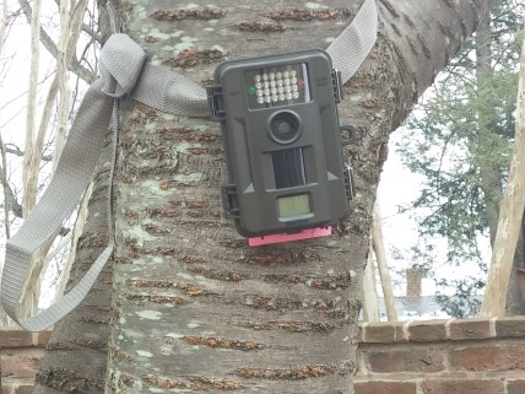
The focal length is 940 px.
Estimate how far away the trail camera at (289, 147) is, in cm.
83.6
